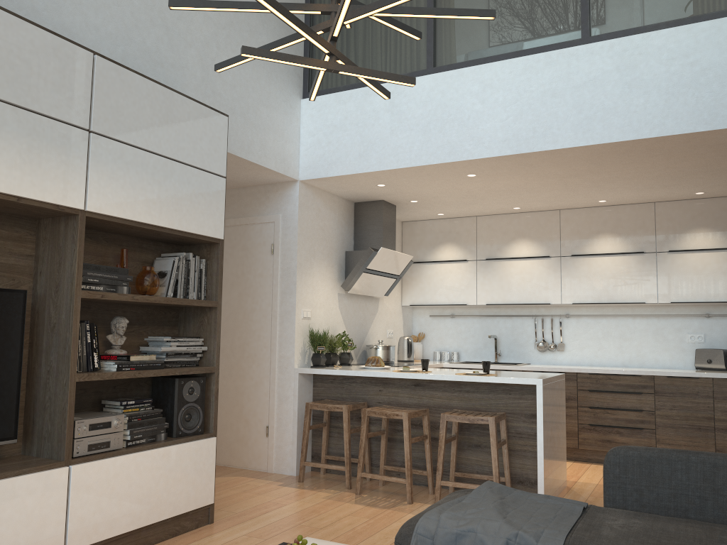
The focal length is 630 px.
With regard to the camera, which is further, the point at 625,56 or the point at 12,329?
the point at 625,56

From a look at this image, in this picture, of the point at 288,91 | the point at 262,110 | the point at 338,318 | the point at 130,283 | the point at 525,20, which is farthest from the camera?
the point at 338,318

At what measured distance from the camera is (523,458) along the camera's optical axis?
14.4 feet

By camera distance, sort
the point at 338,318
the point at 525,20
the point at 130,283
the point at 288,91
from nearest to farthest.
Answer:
the point at 130,283 → the point at 525,20 → the point at 288,91 → the point at 338,318

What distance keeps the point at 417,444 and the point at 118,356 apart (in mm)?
2418

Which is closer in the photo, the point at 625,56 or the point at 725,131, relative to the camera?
the point at 725,131

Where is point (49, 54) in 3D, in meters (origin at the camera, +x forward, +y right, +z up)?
(2.86, -1.43, 0.99)

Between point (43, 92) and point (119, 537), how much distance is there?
7.08ft

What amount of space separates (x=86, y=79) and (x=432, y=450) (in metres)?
3.38

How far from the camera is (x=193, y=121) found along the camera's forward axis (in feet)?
12.0

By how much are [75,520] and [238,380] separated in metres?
2.48

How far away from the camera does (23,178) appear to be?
2724 millimetres

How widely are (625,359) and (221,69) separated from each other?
16.8 ft

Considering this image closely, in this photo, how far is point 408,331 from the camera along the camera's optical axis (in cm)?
714

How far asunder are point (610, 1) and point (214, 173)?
9.47ft

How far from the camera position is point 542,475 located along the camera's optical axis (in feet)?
13.5

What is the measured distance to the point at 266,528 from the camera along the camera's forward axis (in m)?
3.65

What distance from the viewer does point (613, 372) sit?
5.65 meters

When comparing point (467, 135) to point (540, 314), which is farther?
point (540, 314)

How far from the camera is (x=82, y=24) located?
3.42m

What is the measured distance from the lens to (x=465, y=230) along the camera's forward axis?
6.72 meters

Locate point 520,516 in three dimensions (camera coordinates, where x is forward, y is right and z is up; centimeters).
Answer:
(241, 60, -94)

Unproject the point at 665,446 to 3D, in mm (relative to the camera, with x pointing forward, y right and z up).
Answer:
(5411, 2596, -1492)
